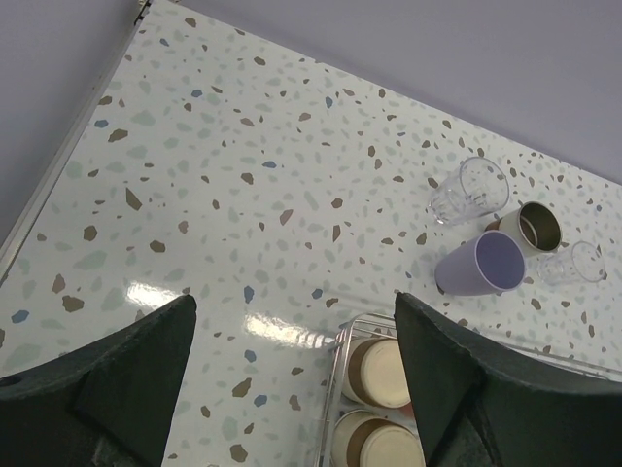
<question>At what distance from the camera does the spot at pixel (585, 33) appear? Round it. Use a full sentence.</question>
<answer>The distance between the lens and the spot at pixel (585, 33) is 50 cm.</answer>
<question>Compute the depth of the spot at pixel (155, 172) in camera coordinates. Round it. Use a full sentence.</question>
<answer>Looking through the camera, the spot at pixel (155, 172) is about 48 cm away.</answer>
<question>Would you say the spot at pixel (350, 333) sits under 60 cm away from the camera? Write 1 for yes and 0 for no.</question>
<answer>1</answer>
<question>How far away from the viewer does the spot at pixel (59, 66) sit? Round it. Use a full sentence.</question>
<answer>Relative to the camera, the spot at pixel (59, 66) sits at a depth of 44 cm.</answer>
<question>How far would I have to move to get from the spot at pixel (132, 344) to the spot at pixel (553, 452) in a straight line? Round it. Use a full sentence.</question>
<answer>The distance of the spot at pixel (132, 344) from the spot at pixel (553, 452) is about 9 cm.</answer>
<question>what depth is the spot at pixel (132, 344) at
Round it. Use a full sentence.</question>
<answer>The distance between the lens and the spot at pixel (132, 344) is 9 cm.</answer>
